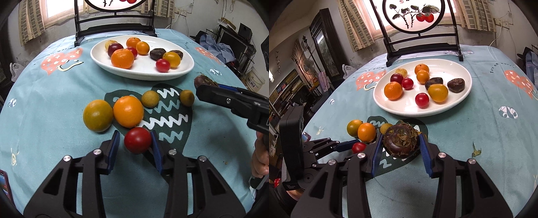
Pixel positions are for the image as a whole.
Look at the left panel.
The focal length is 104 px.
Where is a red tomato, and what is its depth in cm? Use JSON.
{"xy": [138, 140], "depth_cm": 9.9}
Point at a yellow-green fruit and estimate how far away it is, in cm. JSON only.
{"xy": [98, 115], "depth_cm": 10.7}
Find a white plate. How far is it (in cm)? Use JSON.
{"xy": [183, 50], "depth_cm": 24.7}
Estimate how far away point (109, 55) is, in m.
0.215
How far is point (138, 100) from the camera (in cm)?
12.4
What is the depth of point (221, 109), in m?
0.160
